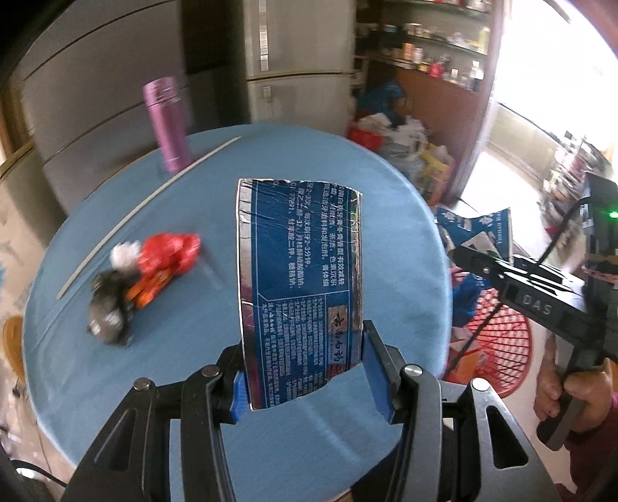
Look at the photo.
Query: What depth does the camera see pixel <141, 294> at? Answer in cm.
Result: 24
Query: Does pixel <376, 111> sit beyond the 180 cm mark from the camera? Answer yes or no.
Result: no
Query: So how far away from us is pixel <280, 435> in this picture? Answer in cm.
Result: 18
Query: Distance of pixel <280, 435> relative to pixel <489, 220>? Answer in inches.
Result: 11
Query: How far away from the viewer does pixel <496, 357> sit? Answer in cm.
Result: 33
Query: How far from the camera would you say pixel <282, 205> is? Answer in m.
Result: 0.08
